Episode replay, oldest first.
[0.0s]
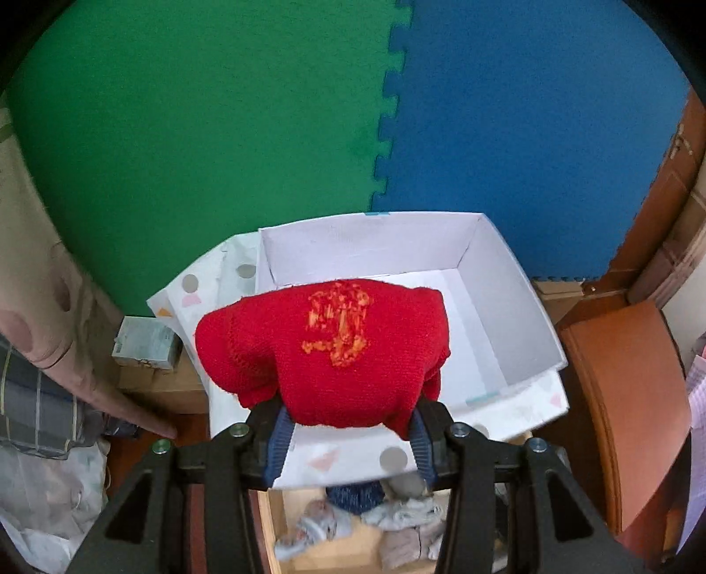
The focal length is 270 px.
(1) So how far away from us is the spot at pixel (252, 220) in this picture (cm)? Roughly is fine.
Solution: 44
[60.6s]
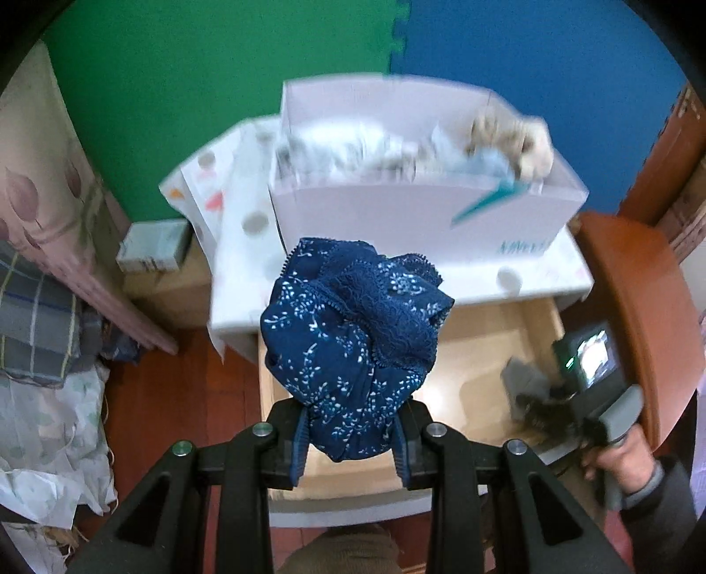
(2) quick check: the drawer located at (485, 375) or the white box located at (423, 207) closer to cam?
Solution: white box
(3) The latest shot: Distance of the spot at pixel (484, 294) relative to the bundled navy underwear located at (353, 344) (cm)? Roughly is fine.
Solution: 21
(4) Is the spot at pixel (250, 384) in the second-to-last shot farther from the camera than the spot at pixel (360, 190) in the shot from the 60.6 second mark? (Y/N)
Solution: N
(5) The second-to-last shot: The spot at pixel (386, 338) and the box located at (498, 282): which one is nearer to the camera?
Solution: spot at pixel (386, 338)
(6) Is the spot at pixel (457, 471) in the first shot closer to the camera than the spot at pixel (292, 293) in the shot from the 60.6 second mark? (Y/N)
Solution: Y
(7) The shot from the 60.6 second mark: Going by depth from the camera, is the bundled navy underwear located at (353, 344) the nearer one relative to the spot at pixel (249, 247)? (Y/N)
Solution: Y
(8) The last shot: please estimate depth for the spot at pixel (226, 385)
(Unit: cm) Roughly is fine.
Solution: 64
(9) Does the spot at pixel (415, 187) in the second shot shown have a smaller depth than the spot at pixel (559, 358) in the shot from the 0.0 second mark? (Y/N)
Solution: Y
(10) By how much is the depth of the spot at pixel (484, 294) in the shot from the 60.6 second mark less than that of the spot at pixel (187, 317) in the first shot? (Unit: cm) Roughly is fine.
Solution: 14
